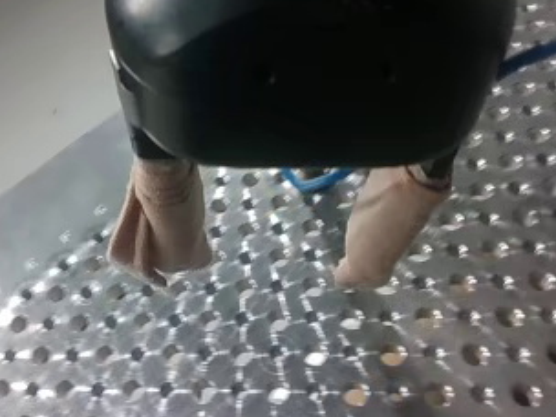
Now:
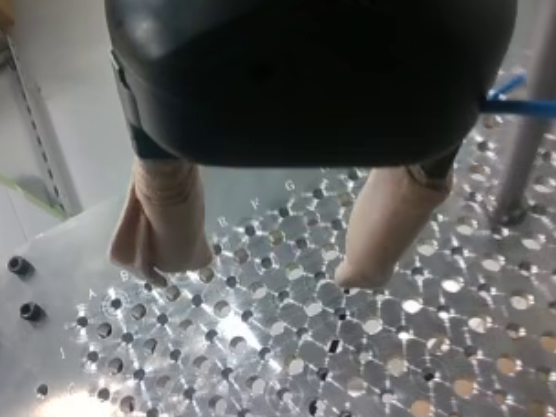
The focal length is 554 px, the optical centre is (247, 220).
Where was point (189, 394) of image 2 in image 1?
out of view
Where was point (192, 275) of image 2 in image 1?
[0, 330]
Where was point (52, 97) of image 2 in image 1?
out of view
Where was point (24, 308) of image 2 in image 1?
out of view
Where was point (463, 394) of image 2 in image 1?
[314, 363]
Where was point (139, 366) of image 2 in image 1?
out of view
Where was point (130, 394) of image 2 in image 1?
out of view
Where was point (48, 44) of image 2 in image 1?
out of view
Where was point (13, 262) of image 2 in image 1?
out of view
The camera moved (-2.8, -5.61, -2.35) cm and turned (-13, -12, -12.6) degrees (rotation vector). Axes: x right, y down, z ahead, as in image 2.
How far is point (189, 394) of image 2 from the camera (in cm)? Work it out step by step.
Same point in image 1: out of view, so can't triangulate
Estimated depth ≈ 26.1 cm
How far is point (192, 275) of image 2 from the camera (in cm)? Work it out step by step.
Same point in image 1: (0, 330)
Lens distortion: small
Corrected for the turn = (0, 330) rotated by (13, 12, 12.6) degrees = (127, 160)
Shift in y = 160 - 275 = -115 px
Pixels from centre = 160 - 220 = -60 px
Depth = (focal length * move down - pixels from centre * move ahead) / shift = (554 * (-5.61) - (-60) * (-2.35)) / (-115) = (-3107.94 - 141) / (-115) = -3248.94 / (-115) = 28.3 cm
